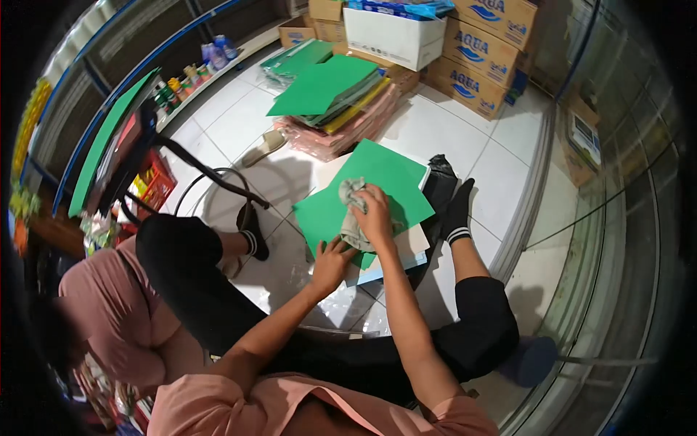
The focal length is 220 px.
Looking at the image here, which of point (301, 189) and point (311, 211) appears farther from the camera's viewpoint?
point (301, 189)

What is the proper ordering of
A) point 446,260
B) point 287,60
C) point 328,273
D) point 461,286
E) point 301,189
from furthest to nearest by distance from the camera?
1. point 287,60
2. point 301,189
3. point 446,260
4. point 461,286
5. point 328,273

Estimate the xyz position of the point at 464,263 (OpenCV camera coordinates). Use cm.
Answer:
(29.7, 14.5, 52.0)

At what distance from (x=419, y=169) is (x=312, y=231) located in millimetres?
341

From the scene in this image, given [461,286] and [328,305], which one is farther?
[328,305]

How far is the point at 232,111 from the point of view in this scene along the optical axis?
1043mm

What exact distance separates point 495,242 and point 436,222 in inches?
9.30

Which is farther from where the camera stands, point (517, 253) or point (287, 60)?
point (287, 60)

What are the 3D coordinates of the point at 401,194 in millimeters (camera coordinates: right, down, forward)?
(133, -36, 579)

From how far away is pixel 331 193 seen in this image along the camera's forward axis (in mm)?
590

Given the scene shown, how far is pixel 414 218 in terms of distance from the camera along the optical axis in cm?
55.3

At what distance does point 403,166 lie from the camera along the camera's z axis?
2.016ft

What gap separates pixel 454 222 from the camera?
61.3cm

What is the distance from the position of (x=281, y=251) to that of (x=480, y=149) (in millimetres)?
818

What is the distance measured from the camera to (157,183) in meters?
0.80

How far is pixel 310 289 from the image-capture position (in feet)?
1.37

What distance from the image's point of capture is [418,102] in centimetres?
88.0

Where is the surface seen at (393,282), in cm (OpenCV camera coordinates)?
(7.9, 13.9, 39.7)

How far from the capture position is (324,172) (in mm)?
804

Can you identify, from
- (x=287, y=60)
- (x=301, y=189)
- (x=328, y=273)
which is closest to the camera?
(x=328, y=273)

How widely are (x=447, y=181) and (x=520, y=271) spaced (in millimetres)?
363

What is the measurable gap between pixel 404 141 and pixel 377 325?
24.68 inches

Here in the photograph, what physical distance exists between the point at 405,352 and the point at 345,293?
1.014ft
